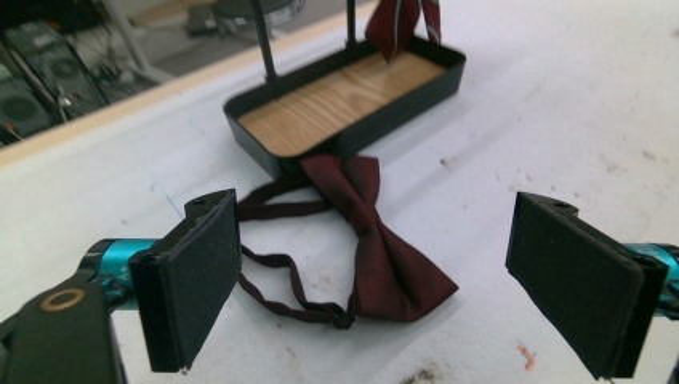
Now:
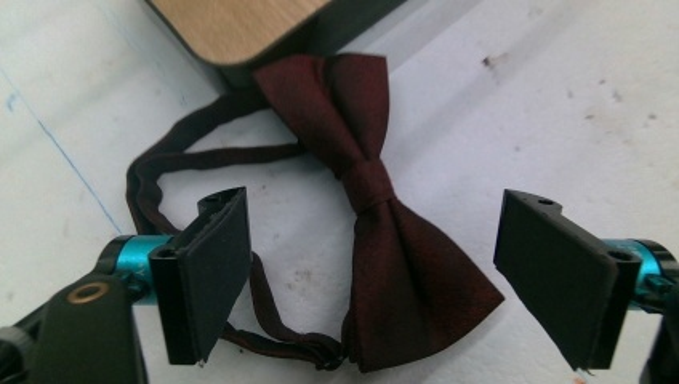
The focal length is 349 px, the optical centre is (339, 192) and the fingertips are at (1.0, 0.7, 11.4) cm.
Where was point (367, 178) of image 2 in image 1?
[364, 212]
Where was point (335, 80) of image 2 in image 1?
[347, 167]
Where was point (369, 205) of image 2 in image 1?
[365, 227]
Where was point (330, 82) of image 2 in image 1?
[344, 168]
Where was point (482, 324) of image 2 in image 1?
[444, 305]
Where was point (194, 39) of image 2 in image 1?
[268, 146]
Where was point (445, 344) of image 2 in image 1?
[417, 315]
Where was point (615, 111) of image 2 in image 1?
[528, 185]
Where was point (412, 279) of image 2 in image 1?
[394, 271]
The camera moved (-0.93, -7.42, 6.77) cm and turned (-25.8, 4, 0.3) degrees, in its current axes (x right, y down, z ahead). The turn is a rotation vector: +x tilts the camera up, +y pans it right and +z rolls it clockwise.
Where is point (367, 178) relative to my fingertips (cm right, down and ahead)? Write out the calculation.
Match in image 1: (364, 212)
Lens distortion: small
Without the rotation = (364, 212) rotated by (25.8, -4, -0.3) degrees = (340, 47)
Shift in y = 47 - 178 = -131 px
Pixels from centre = 47 - 192 = -145 px
Depth = (focal length * move down - pixels from centre * move ahead) / shift = (349 * (-7.42) - (-145) * 6.77) / (-131) = (-2589.58 - (-981.65)) / (-131) = -1607.93 / (-131) = 12.3 cm
Right of the camera = (x - centre x) * depth / focal length = (367 - 339) * 12.3 / 349 = 1.0 cm
Down from the camera = (y - centre y) * depth / focal length = (178 - 192) * 12.3 / 349 = -0.5 cm
From the fingertips = (right, down, depth) - fingertips = (1.0, -0.5, 12.3) - (1.0, 0.7, 11.4) = (0.0, -1.2, 0.9) cm
Between the fingers? maybe
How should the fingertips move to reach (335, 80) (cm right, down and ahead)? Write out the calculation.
Match in image 1: (347, 167)
Lens distortion: small
Without the rotation = (347, 167) rotated by (25.8, -4, -0.3) degrees = (321, -9)
Shift in y = -9 - 80 = -89 px
Pixels from centre = -9 - 192 = -201 px
Depth = (focal length * move down - pixels from centre * move ahead) / shift = (349 * (-7.42) - (-201) * 6.77) / (-89) = (-2589.58 - (-1360.77)) / (-89) = -1228.81 / (-89) = 13.8 cm
Right of the camera = (x - centre x) * depth / focal length = (335 - 339) * 13.8 / 349 = -0.2 cm
Down from the camera = (y - centre y) * depth / focal length = (80 - 192) * 13.8 / 349 = -4.4 cm
From the fingertips = (right, down, depth) - fingertips = (-0.2, -4.4, 13.8) - (1.0, 0.7, 11.4) = (-1.2, -5.1, 2.4) cm
Between the fingers? no
